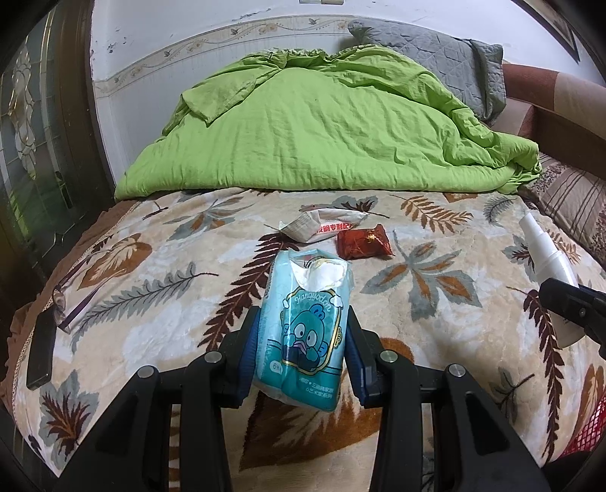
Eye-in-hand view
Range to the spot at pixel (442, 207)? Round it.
about 16 in
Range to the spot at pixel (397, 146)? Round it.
about 20 in
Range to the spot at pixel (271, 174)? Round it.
about 19 in
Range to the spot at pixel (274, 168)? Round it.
about 19 in
